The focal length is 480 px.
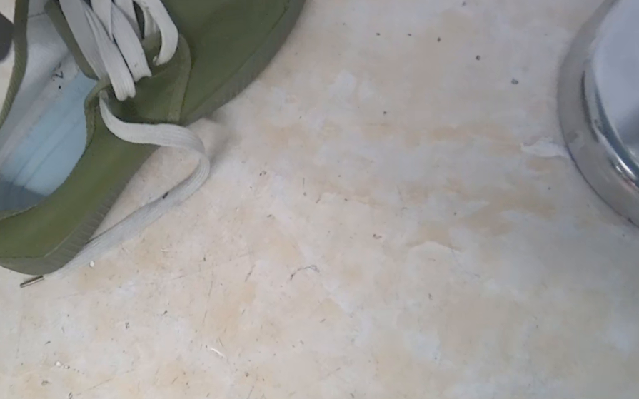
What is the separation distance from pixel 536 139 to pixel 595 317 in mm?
89

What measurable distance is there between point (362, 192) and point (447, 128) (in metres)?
0.056

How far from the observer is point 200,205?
0.290 meters

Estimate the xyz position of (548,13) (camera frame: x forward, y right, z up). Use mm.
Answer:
(315, 116, 91)

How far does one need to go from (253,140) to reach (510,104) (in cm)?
13.9

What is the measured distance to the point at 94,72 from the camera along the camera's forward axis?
235mm

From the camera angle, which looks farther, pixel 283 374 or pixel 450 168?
pixel 450 168

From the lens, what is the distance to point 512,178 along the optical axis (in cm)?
29.3

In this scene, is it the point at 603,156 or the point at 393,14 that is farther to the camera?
the point at 393,14

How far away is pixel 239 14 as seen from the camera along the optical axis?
11.04 inches

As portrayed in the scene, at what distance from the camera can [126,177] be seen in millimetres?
273

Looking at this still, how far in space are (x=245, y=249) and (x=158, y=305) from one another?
6.2 cm

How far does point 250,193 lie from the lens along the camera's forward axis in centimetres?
29.1

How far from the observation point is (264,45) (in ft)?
0.958

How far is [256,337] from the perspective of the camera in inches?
10.67

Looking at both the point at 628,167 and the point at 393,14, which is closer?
the point at 628,167

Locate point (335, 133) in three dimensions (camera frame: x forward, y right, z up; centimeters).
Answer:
(30.0, 0.5, 3.4)

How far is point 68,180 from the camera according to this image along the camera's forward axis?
25.0 cm

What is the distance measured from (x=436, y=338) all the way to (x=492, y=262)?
4.7 centimetres

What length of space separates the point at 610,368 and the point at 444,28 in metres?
0.186

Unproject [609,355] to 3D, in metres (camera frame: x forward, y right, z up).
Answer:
(0.272, 0.134, -0.073)
